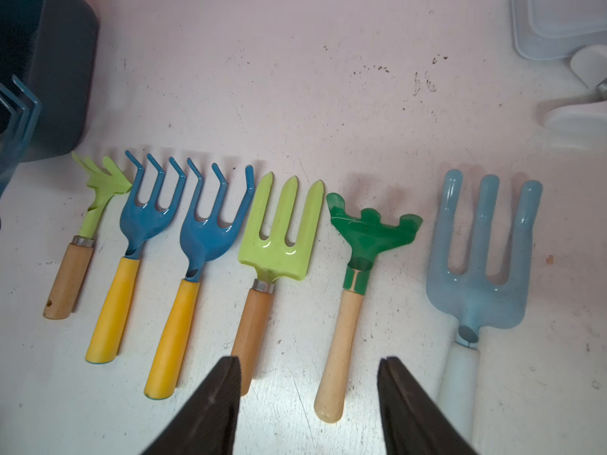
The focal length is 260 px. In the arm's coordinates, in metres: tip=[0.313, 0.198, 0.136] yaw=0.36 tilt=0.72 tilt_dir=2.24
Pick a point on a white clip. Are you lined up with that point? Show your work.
White clip: at (598, 63)
Spot straight below the gripper: (353, 329)
Offset right in the picture ≈ 0.183 m
Offset up in the picture ≈ 0.179 m
Picture right, in the arm's axes = (cos(yaw), sin(yaw)) = (cos(0.36), sin(0.36)) = (0.936, 0.352)
Picture up, in the arm's axes = (-sin(yaw), cos(yaw)) = (-0.352, 0.936)
Move = offset right × picture right + offset up × picture up = 0.183 × (0.936, 0.352) + 0.179 × (-0.352, 0.936) = (0.108, 0.232) m
New position = tip + move = (0.313, 0.198) + (0.108, 0.232) = (0.421, 0.430) m
Distance to move = √(0.108² + 0.232²) = 0.256 m
Lined up (within 0.02 m)? 0.256 ≥ 0.02, so no
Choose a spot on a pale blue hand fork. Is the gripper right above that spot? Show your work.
Pale blue hand fork: at (481, 302)
Spot straight below the gripper: (353, 329)
Offset right in the picture ≈ 0.093 m
Offset up in the picture ≈ 0.020 m
Picture right, in the arm's axes = (cos(yaw), sin(yaw)) = (cos(0.36), sin(0.36)) = (0.936, 0.352)
Picture up, in the arm's axes = (-sin(yaw), cos(yaw)) = (-0.352, 0.936)
Move = offset right × picture right + offset up × picture up = 0.093 × (0.936, 0.352) + 0.020 × (-0.352, 0.936) = (0.080, 0.051) m
New position = tip + move = (0.313, 0.198) + (0.080, 0.051) = (0.393, 0.249) m
Distance to move = √(0.080² + 0.051²) = 0.095 m
Lined up (within 0.02 m)? 0.095 ≥ 0.02, so no
